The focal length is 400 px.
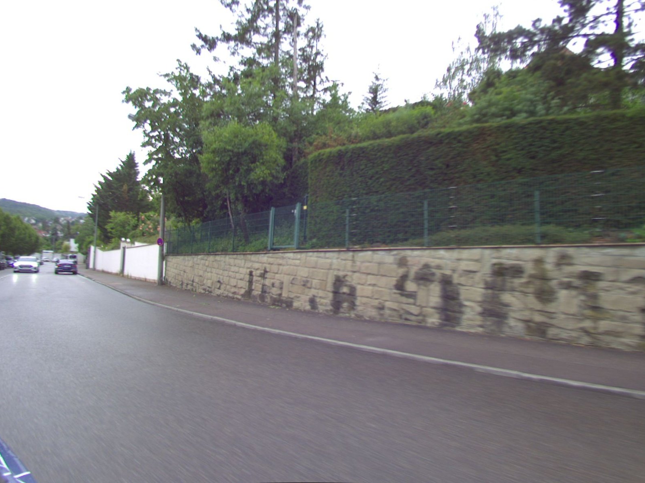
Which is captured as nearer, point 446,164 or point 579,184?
point 579,184

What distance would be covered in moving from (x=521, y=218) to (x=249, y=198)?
29.5 feet

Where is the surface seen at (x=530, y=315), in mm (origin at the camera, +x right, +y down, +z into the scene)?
(3844, 1339, 7602)

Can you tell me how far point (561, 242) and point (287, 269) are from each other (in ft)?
22.8

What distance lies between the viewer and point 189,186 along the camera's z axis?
19.6 m

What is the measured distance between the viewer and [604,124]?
7681 mm

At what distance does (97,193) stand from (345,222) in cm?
5521

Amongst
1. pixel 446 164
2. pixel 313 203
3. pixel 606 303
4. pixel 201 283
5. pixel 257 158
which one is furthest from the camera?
pixel 201 283

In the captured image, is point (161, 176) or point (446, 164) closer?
point (446, 164)

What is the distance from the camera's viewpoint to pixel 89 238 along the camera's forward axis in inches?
2419

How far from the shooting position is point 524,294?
777cm

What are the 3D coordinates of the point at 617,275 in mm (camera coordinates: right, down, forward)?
(4943, 556, 6942)

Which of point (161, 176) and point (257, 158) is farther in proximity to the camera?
point (161, 176)

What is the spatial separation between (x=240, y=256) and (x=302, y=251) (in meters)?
3.35

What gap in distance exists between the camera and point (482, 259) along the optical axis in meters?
8.24

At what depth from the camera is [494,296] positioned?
8038 mm

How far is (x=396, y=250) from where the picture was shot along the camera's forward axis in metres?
9.43

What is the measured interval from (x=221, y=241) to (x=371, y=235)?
8.88 m

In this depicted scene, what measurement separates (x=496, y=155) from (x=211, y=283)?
1105 cm

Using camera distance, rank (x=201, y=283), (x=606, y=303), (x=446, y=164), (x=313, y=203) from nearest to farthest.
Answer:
(x=606, y=303) → (x=446, y=164) → (x=313, y=203) → (x=201, y=283)

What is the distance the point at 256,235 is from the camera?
1572cm

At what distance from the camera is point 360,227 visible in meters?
10.8

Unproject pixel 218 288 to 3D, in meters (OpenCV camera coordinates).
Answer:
(-3.94, 1.73, 15.05)
